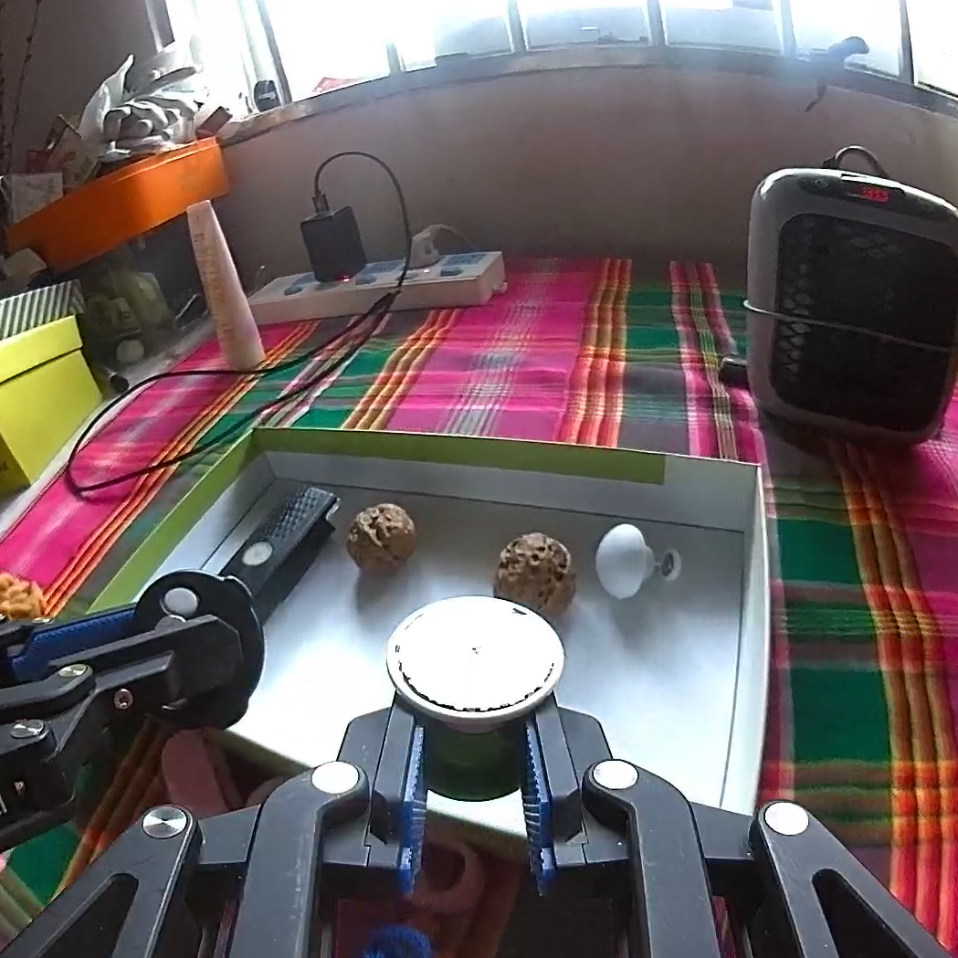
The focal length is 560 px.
The span of the darker pitted nut near (381, 534) from edge to edge is 2.7 cm.
The yellow-green box and the darker pitted nut near (381, 534) differ in depth, and the closer of them is the darker pitted nut.
